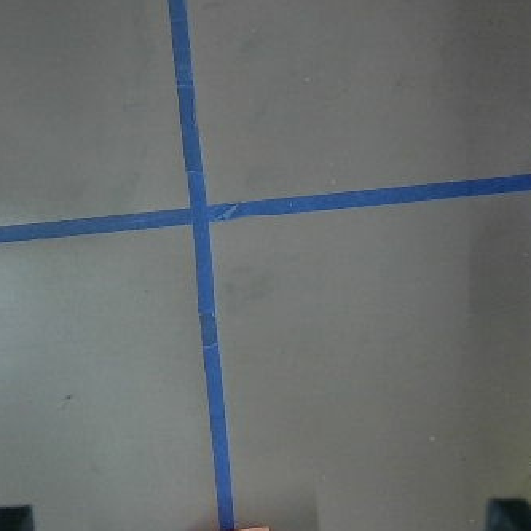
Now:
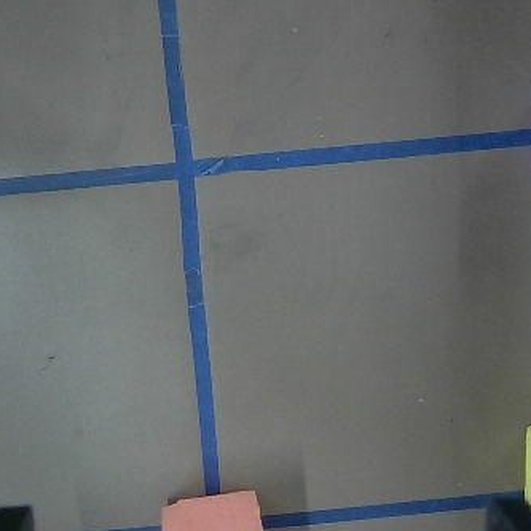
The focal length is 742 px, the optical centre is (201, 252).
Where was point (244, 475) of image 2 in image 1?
[258, 512]
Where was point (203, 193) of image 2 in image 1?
[217, 237]
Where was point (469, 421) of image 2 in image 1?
[481, 459]
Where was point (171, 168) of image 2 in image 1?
[185, 213]
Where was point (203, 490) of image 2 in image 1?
[217, 526]
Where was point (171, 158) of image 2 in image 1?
[185, 204]
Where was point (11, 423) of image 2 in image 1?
[30, 461]
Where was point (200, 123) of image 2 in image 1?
[214, 170]
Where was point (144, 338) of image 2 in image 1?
[159, 379]
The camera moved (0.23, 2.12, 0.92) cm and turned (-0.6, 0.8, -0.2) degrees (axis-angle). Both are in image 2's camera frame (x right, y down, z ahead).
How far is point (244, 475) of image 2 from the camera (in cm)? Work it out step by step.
Match in image 1: (258, 512)
Lens distortion: small
With the camera's turn undone = (258, 512) rotated by (0.6, -0.8, 0.2) degrees = (247, 503)
Shift in y = 503 − 475 = 28 px
Pixels from centre = 503 − 252 = 251 px
Depth = (focal length × move down − pixels from centre × move ahead) ÷ shift = (742 × 2.12 − 251 × 0.92) ÷ 28 = (1573.04 − 230.92) ÷ 28 = 1342.12 ÷ 28 = 47.9 cm
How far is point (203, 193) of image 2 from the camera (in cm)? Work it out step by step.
Match in image 1: (217, 237)
Lens distortion: small
With the camera's turn undone = (217, 237) rotated by (0.6, -0.8, 0.2) degrees = (207, 229)
Shift in y = 229 − 193 = 36 px
Pixels from centre = 229 − 252 = -23 px
Depth = (focal length × move down − pixels from centre × move ahead) ÷ shift = (742 × 2.12 − (-23) × 0.92) ÷ 36 = (1573.04 − (-21.16)) ÷ 36 = 1594.2 ÷ 36 = 44.3 cm
